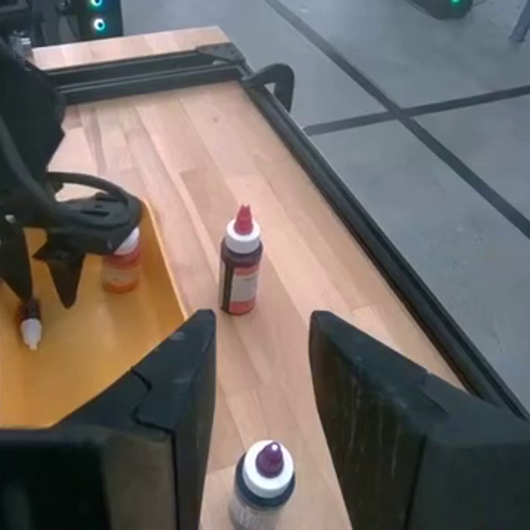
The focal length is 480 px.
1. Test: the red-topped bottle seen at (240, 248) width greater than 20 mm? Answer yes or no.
yes
